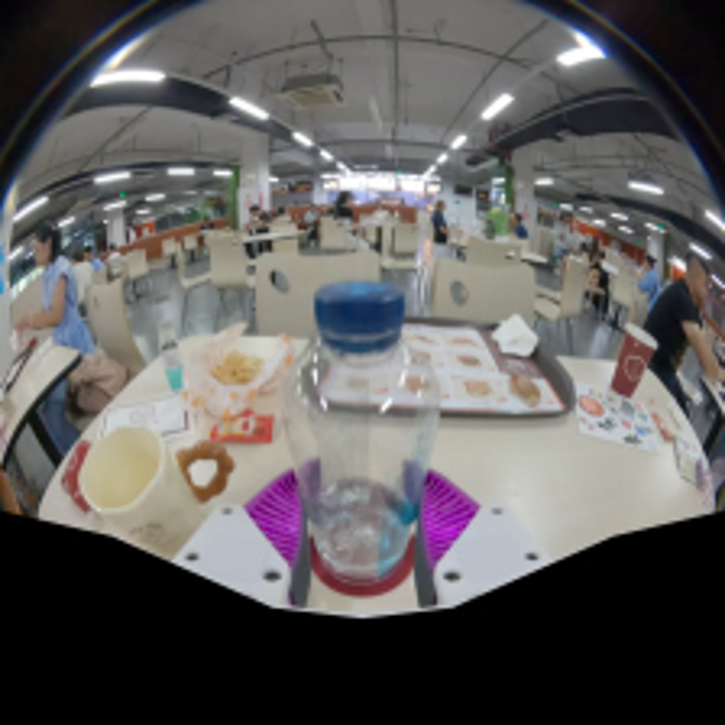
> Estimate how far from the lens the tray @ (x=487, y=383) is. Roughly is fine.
The range from the camera to the tray @ (x=487, y=383) is 0.4 m.
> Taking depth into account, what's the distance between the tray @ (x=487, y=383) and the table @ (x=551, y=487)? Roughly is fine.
The vector from the tray @ (x=487, y=383) to the table @ (x=551, y=487) has a length of 0.2 m.
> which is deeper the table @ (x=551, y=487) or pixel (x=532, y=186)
Of the table @ (x=551, y=487) and pixel (x=532, y=186), the one with the larger depth is pixel (x=532, y=186).
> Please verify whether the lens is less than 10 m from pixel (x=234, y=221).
yes
